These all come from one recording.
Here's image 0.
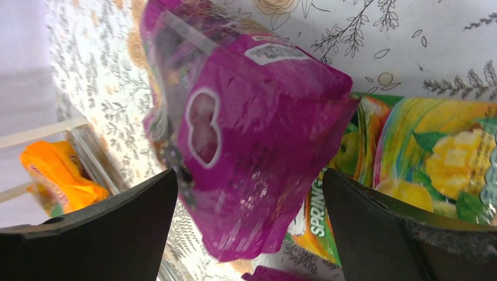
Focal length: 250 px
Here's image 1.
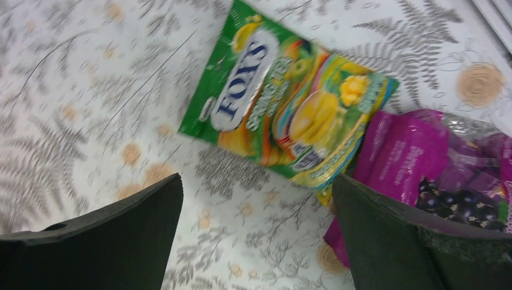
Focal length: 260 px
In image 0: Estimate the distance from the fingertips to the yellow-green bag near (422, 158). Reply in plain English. It's 8.8 cm.
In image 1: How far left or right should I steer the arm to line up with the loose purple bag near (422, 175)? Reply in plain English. 12.9 cm right or so.
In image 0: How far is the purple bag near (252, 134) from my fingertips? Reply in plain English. Approximately 4.5 cm.
